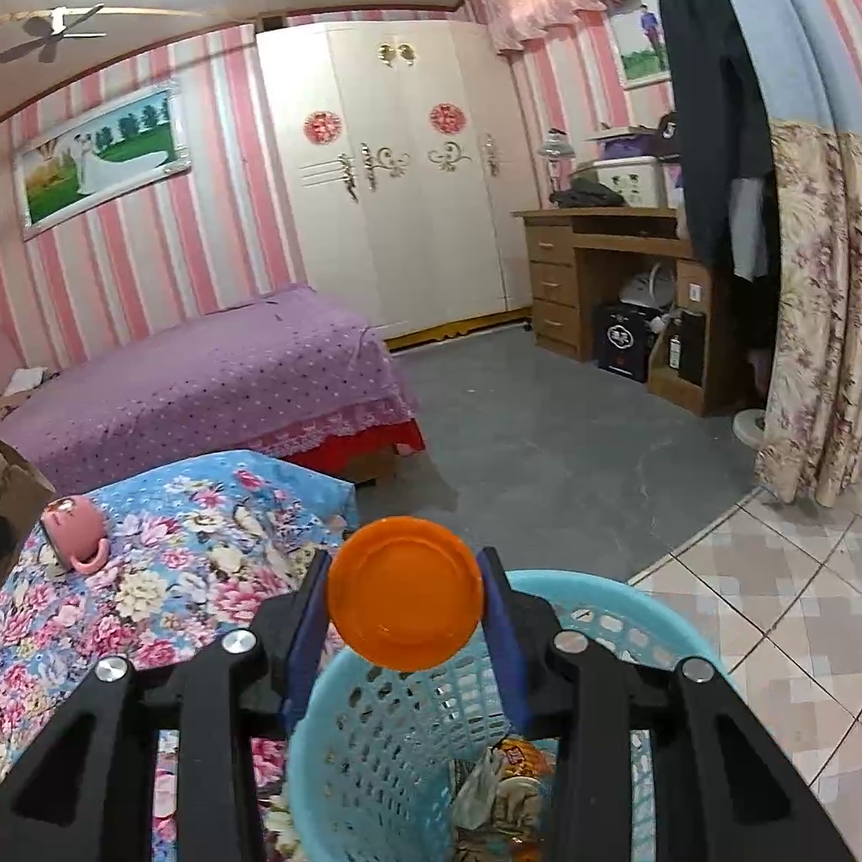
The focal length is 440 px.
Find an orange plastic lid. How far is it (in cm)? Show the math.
Location: (402, 589)
Edge pixels: (342, 546), (468, 640)
Size in the image = sqrt((468 - 342)^2 + (640 - 546)^2) = 157 px
Physical size: about 3.9 cm
Depth = focal length * physical size / size in the image = 440 * 3.9 / 157 = 10.9 cm
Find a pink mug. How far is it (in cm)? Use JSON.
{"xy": [73, 522], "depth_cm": 37.2}
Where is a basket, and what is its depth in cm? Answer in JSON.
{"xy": [379, 735], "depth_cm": 26.8}
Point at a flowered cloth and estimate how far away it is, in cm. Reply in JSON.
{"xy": [216, 534], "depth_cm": 39.7}
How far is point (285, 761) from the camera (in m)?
0.206
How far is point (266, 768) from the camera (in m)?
0.196
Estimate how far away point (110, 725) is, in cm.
4.7
